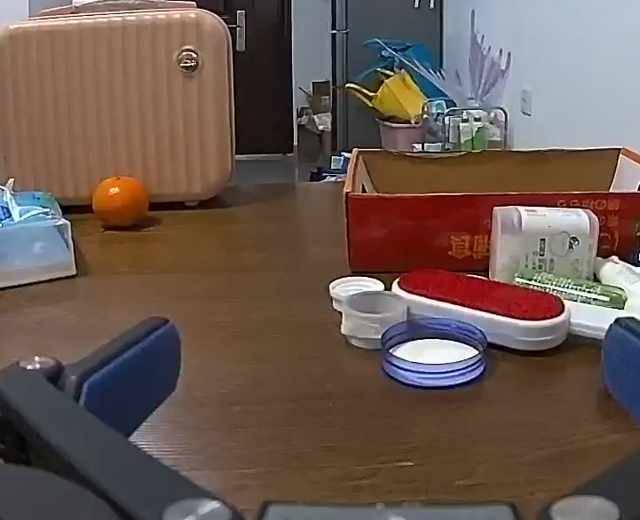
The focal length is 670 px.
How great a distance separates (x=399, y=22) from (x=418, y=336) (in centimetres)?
309.7

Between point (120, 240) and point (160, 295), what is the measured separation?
0.552 ft

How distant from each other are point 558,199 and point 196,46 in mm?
449

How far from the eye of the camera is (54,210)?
0.585m

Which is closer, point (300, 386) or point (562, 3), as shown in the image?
point (300, 386)

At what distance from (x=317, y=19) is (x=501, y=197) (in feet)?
15.325

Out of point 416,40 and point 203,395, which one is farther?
point 416,40

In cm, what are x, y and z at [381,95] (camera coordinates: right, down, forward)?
(28.2, -76.6, 302.2)

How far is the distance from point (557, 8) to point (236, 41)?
11.351 ft

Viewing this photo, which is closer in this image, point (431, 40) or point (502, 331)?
point (502, 331)

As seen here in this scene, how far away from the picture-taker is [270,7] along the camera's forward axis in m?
4.817

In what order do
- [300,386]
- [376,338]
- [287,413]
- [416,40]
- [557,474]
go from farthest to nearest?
1. [416,40]
2. [376,338]
3. [300,386]
4. [287,413]
5. [557,474]

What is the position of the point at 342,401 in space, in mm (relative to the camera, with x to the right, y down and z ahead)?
(12, 83, 385)

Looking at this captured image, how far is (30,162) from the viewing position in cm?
75.7

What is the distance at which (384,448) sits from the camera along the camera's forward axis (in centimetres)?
33.7

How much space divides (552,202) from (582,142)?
1.375 m

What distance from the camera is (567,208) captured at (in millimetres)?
522

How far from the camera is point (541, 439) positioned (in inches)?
13.02

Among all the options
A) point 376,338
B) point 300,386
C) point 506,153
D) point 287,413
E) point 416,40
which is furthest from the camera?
point 416,40

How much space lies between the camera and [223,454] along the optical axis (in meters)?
0.335

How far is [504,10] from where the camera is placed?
7.550 feet

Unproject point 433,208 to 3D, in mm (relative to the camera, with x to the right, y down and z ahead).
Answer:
(94, -43, 547)

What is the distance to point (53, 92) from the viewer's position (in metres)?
0.733
